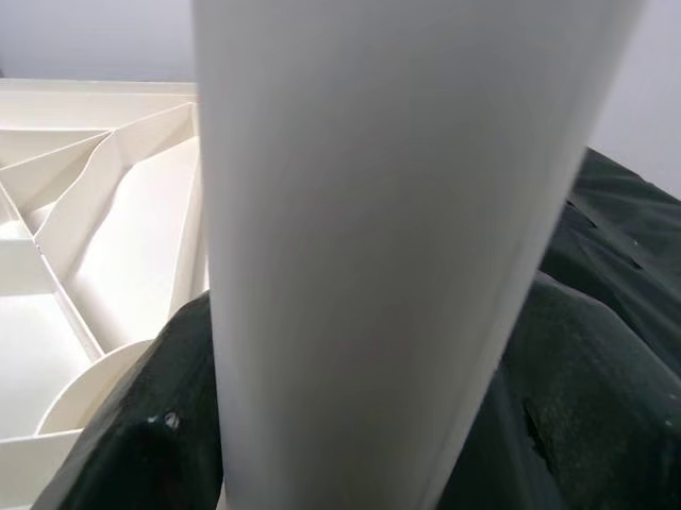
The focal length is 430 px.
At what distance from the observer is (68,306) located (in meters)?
0.19

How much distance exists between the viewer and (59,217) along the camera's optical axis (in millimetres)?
257

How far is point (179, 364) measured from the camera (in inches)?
2.40

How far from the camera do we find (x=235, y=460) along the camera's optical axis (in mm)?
64

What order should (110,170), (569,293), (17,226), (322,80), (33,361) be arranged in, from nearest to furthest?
(322,80), (569,293), (33,361), (17,226), (110,170)

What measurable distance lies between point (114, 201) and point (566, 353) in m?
0.30

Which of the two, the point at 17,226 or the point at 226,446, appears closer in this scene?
the point at 226,446

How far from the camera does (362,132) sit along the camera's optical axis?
1.97 inches

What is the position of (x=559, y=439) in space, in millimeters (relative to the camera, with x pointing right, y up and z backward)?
(34, -29, -65)

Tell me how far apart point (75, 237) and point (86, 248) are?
17 mm

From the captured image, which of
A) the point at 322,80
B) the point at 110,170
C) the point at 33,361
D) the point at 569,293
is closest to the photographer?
the point at 322,80

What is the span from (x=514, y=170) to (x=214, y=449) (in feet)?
0.18

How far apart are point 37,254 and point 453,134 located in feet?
0.80

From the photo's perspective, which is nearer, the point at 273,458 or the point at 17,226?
the point at 273,458

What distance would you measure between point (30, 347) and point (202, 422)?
154 millimetres

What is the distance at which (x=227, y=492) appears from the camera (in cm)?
6.7

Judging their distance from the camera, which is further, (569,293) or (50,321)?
(50,321)

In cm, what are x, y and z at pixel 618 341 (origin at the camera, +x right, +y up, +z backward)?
(4.0, -1.4, -6.2)

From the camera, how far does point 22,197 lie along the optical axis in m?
0.28

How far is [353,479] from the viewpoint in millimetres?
62

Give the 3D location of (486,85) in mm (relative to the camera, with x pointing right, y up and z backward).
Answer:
(16, 18, -47)

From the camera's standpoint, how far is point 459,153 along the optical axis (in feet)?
0.17
